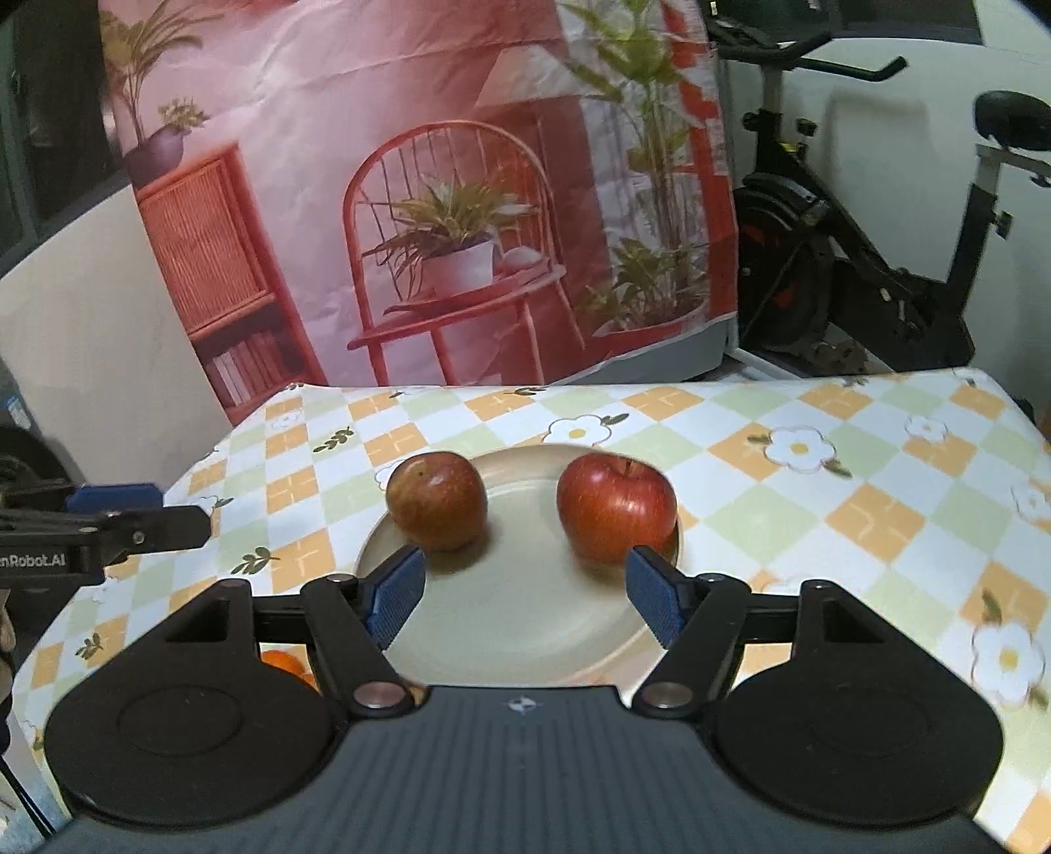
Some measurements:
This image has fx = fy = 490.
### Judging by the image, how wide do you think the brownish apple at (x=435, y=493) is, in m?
0.062m

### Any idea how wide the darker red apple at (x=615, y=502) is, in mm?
65mm

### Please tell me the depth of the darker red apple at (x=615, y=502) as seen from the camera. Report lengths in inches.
9.7in

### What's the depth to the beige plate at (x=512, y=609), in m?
0.265m

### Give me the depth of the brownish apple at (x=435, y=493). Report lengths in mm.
286mm

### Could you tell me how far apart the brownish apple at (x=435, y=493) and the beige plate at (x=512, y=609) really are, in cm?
8.1cm

